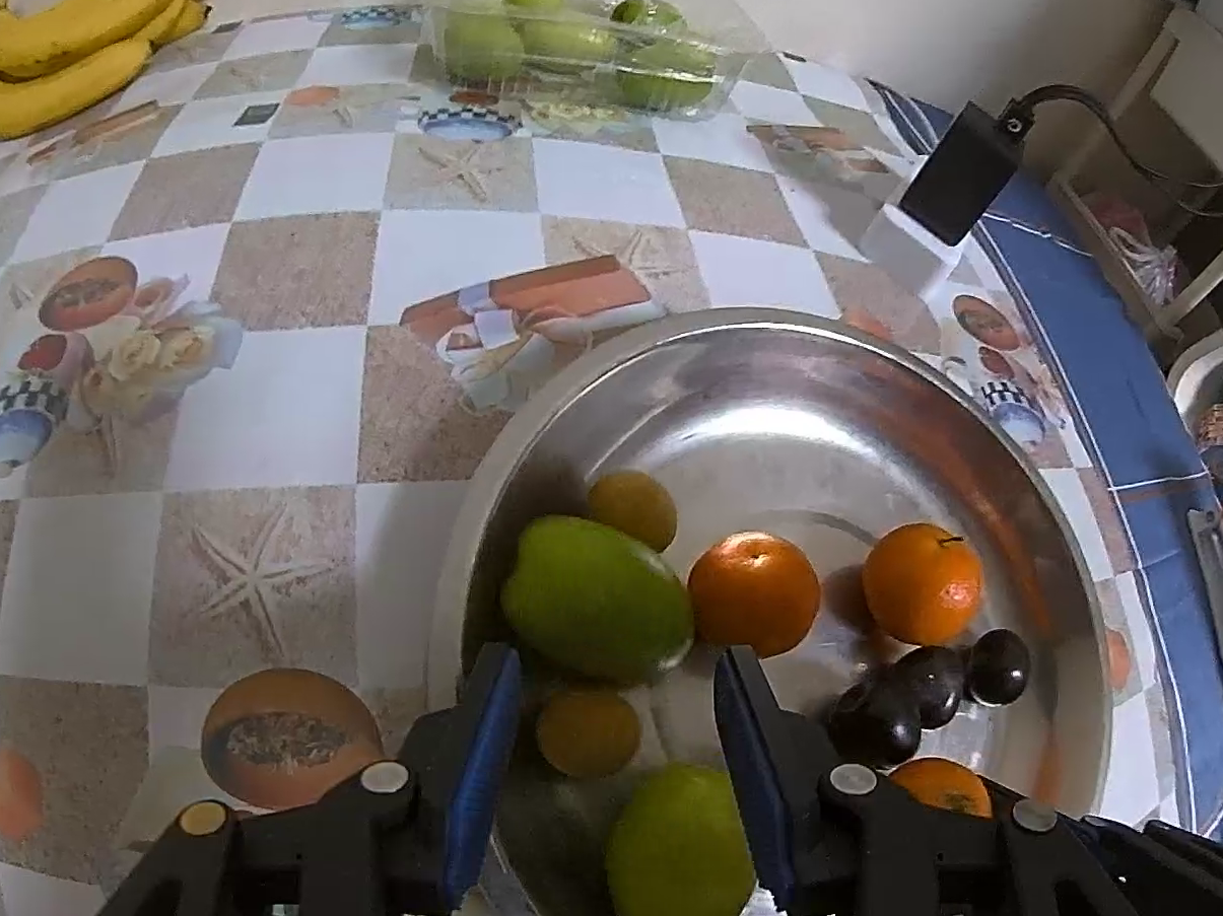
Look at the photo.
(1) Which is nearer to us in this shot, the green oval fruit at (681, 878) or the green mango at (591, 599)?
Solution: green oval fruit
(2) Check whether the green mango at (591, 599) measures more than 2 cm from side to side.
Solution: Yes.
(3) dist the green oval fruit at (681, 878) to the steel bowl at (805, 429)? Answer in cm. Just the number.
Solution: 15.9
